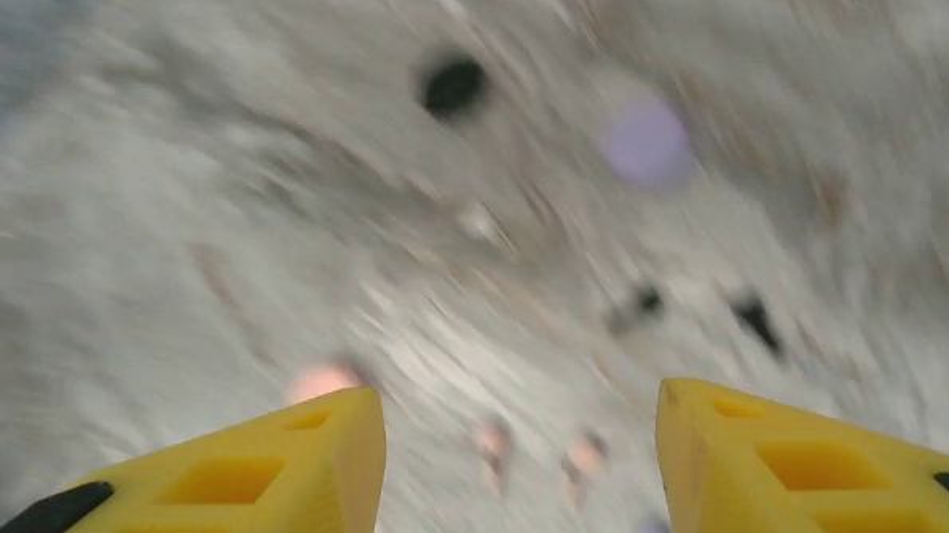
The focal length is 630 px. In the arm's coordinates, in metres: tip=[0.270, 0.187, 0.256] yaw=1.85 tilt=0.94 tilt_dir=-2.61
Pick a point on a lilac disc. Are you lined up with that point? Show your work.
Lilac disc: pixel (646, 147)
Spot straight below the gripper: (685, 451)
Offset right in the image ~ -0.002 m
Offset up in the image ~ 0.158 m
Image right, in the arm's axes = (cos(yaw), sin(yaw)) = (cos(1.85), sin(1.85)) = (-0.276, 0.961)
Image up, in the arm's axes = (-sin(yaw), cos(yaw)) = (-0.961, -0.276)
Move = offset right * image right + offset up * image up = -0.002 * (-0.276, 0.961) + 0.158 * (-0.961, -0.276) = (-0.151, -0.046) m
Goal = tip + move = (0.270, 0.187) + (-0.151, -0.046) = (0.119, 0.141) m
Distance to move = sqrt((-0.151)**2 + (-0.046)**2) = 0.158 m
Lined up (within 0.02 m)? 0.158 >= 0.02, so no
